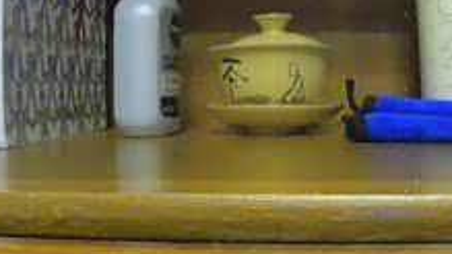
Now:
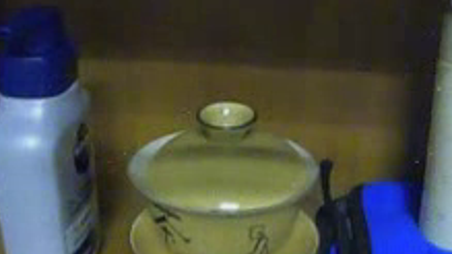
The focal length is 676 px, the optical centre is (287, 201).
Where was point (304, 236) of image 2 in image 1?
[330, 90]
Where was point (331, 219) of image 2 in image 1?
[356, 109]
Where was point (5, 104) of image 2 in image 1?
out of view
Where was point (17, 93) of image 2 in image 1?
out of view
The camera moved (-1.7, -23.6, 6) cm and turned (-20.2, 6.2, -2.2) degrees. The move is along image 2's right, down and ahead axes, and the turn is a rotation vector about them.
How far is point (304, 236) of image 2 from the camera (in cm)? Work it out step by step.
Same point in image 1: (330, 90)
Lens distortion: too large to triangulate
Estimated depth: about 32.1 cm
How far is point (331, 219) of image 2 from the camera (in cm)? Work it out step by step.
Same point in image 1: (356, 109)
Lens distortion: too large to triangulate
Estimated depth: about 34.7 cm
